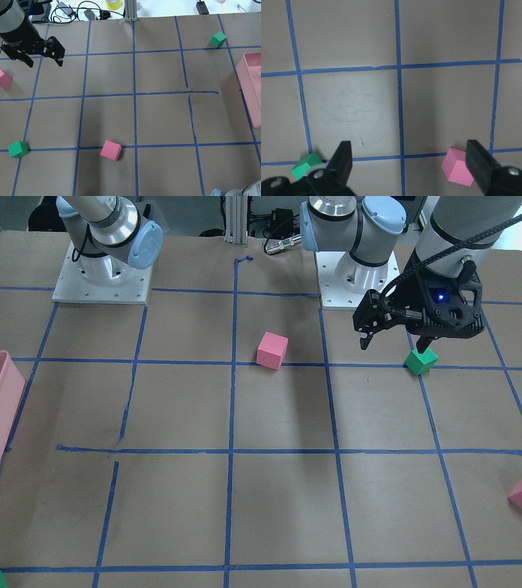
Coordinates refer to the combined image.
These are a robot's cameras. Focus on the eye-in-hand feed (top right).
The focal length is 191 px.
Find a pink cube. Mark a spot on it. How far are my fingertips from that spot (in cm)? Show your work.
Where the fingertips would meet: at (408, 143), depth ≈ 15.9 cm
Pink cube: at (457, 166), depth ≈ 45.4 cm
Ahead = object depth − fingertip depth = 45.4 − 15.9 = 29.5 cm
Right of the fingertips ≈ 13.9 cm
Down from the fingertips ≈ 12.6 cm
Straight-line distance = √(ahead² + right² + down²) = √(29.5² + 13.9² + 12.6²) = 35.0 cm
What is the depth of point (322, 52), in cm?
44.5
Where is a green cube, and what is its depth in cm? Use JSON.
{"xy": [307, 164], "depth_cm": 45.5}
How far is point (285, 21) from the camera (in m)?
0.428
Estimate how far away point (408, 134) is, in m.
0.496
